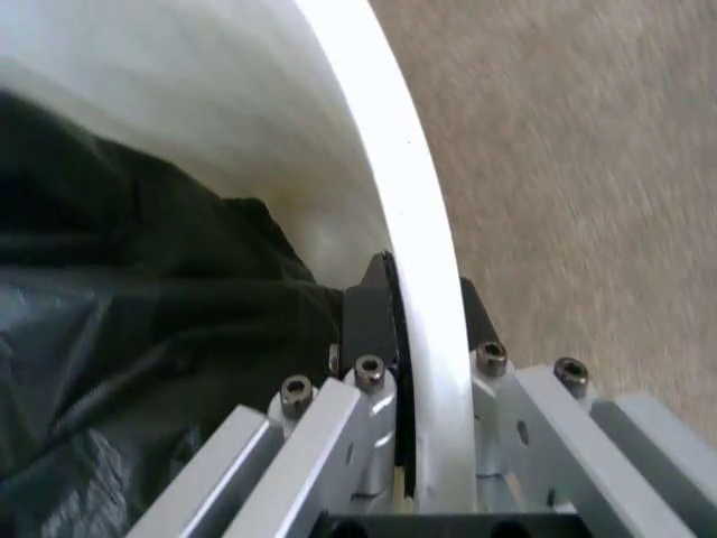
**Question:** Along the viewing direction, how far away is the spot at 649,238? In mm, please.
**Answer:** 319

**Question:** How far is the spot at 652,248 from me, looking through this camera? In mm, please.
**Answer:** 318

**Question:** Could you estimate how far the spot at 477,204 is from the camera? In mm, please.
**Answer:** 359

